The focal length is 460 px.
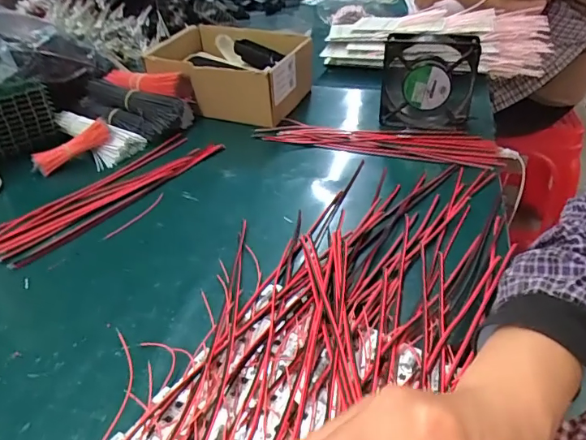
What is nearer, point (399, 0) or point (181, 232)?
point (181, 232)

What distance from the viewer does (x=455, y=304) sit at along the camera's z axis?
37.7cm

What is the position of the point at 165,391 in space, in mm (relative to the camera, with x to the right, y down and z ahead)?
(-88, 118, 318)

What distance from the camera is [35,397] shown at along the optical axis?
330mm

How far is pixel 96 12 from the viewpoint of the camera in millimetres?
987

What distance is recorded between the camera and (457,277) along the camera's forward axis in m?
0.406

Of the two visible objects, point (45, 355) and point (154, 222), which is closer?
point (45, 355)

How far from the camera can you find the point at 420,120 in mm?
669

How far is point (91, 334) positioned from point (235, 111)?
418mm

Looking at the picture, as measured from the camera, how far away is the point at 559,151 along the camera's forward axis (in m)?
1.236

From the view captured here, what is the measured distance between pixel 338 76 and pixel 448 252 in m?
0.521

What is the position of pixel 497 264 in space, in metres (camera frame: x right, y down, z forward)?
(0.179, 0.039, 0.407)

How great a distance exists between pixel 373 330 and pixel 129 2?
928mm

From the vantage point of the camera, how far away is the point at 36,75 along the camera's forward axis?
24.19 inches

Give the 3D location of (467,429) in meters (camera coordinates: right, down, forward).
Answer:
(0.076, 0.092, 0.203)

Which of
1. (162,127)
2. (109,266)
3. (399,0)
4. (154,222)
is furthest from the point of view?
(399,0)

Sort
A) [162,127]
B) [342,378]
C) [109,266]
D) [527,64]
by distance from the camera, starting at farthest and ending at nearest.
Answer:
[527,64]
[162,127]
[109,266]
[342,378]

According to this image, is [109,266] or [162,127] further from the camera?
[162,127]

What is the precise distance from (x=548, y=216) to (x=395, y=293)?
4.375ft

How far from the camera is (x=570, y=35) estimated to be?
3.299 ft

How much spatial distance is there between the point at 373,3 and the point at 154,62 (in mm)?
1041

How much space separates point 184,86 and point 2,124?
0.786 feet

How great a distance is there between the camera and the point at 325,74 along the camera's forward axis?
2.801ft
